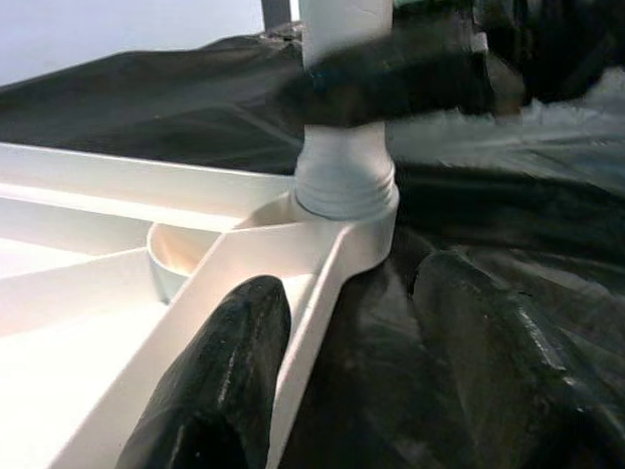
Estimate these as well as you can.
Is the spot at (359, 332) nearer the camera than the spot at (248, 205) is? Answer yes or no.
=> Yes.
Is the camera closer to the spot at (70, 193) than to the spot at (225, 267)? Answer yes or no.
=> No.
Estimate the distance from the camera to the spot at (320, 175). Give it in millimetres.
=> 183 mm.
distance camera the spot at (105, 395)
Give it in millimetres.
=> 124 mm.
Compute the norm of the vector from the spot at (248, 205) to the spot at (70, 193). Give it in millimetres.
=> 113 mm.
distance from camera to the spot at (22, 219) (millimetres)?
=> 212 mm.
